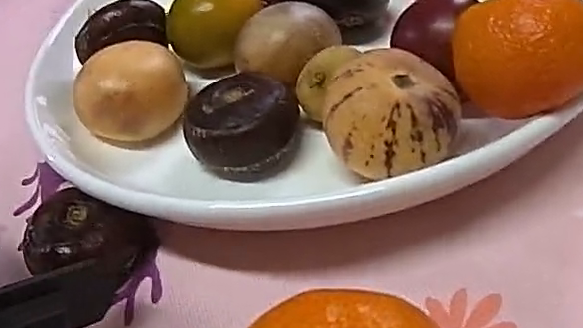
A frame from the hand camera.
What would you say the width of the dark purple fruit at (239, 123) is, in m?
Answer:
0.040 m
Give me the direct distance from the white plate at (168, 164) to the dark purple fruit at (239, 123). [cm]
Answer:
4.2 cm
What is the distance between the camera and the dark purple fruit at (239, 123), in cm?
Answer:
19.5 cm
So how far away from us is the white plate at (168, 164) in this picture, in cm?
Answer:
22.0 cm
